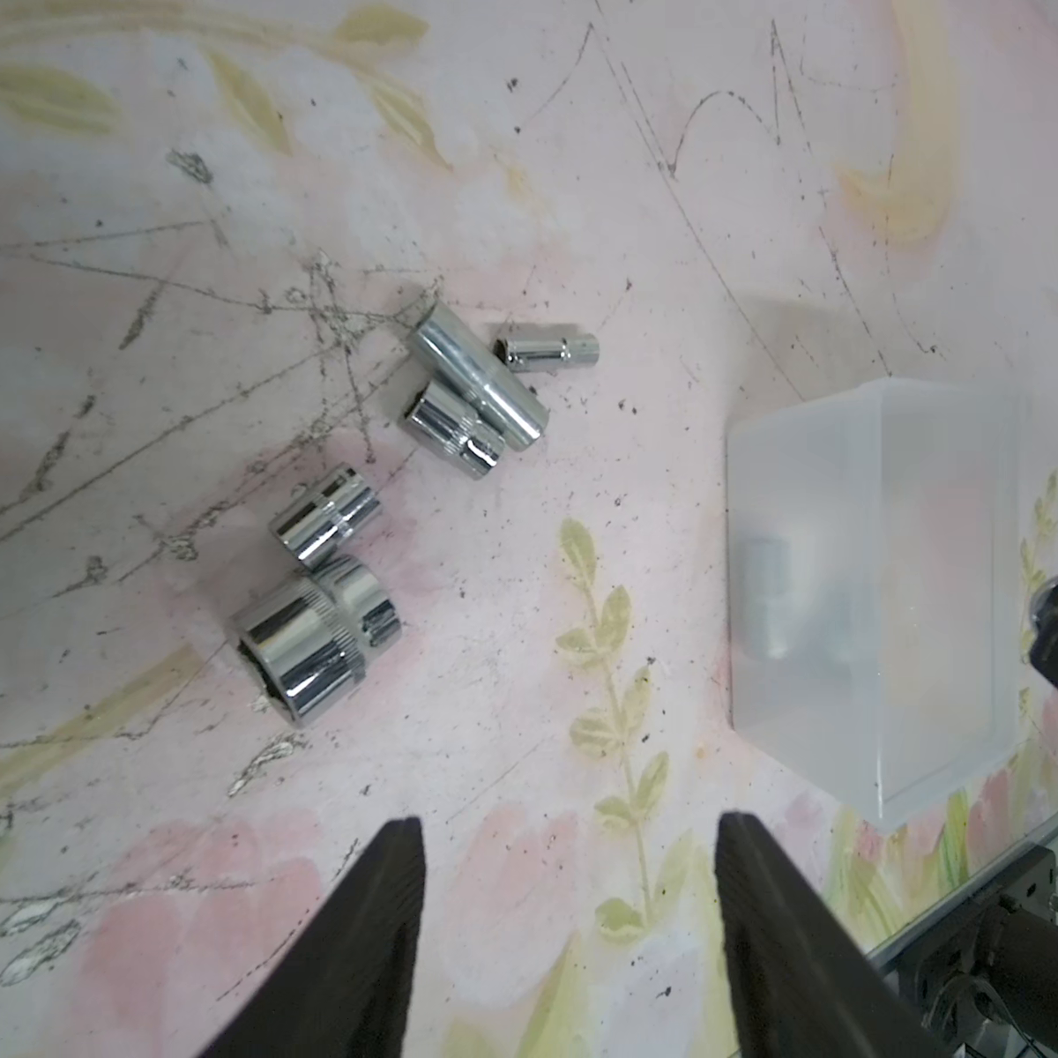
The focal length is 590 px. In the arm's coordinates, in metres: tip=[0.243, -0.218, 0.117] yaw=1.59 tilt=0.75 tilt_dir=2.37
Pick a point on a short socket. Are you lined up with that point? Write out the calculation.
Short socket: at (443, 420)
Where the gripper would land if lowered straight down: (385, 703)
Error right in the image ≈ 0.011 m
Error up in the image ≈ 0.079 m
Image right, in the arm's axes = (cos(yaw), sin(yaw)) = (cos(1.59), sin(1.59)) = (-0.019, 1.000)
Image up, in the arm's axes = (-sin(yaw), cos(yaw)) = (-1.000, -0.019)
Move = error right * image right + error up * image up = 0.011 * (-0.019, 1.000) + 0.079 * (-1.000, -0.019) = (-0.079, 0.009) m
Goal = tip + move = (0.243, -0.218) + (-0.079, 0.009) = (0.164, -0.209) m
Distance to move = sqrt((-0.079)^2 + 0.009^2) = 0.080 m
Lined up (within 0.02 m)? 0.080 >= 0.02, so no
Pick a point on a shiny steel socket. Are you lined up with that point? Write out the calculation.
Shiny steel socket: at (443, 339)
Where the gripper would land if lowered straight down: (385, 703)
Error right in the image ≈ 0.010 m
Error up in the image ≈ 0.101 m
Image right, in the arm's axes = (cos(yaw), sin(yaw)) = (cos(1.59), sin(1.59)) = (-0.019, 1.000)
Image up, in the arm's axes = (-sin(yaw), cos(yaw)) = (-1.000, -0.019)
Move = error right * image right + error up * image up = 0.010 * (-0.019, 1.000) + 0.101 * (-1.000, -0.019) = (-0.101, 0.008) m
Goal = tip + move = (0.243, -0.218) + (-0.101, 0.008) = (0.142, -0.210) m
Distance to move = sqrt((-0.101)^2 + 0.008^2) = 0.101 m
Lined up (within 0.02 m)? 0.101 >= 0.02, so no
